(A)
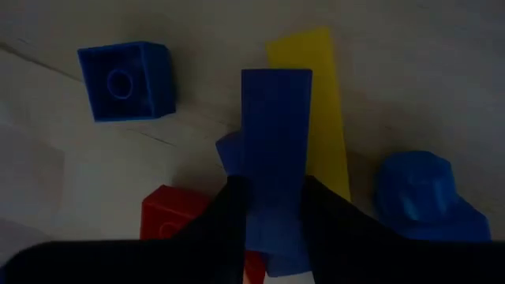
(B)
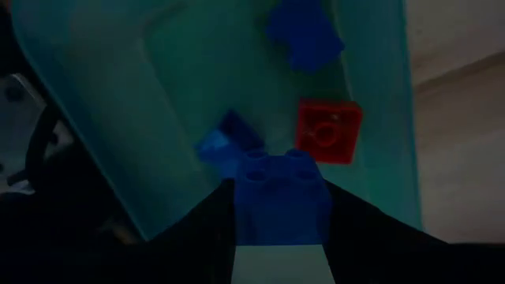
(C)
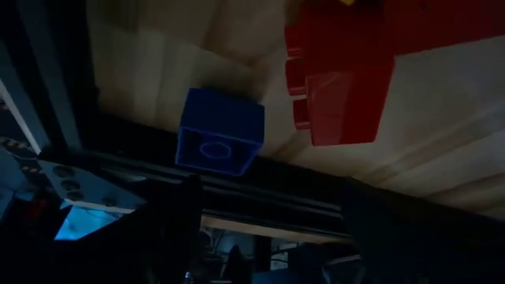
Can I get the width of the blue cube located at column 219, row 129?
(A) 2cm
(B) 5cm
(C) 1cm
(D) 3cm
(D)
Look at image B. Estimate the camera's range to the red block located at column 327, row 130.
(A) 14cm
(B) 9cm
(A)
